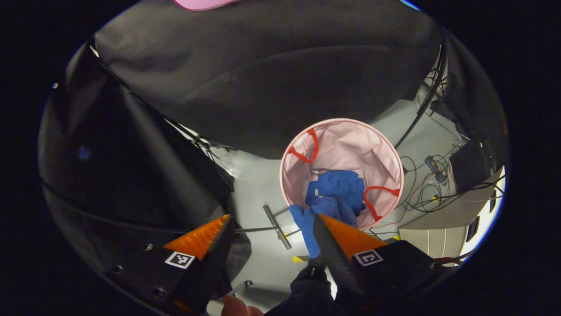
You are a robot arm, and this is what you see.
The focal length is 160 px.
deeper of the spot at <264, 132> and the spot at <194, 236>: the spot at <264, 132>
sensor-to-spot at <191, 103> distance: 0.495 meters
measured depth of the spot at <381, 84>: 0.492 meters
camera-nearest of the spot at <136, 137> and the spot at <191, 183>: the spot at <136, 137>
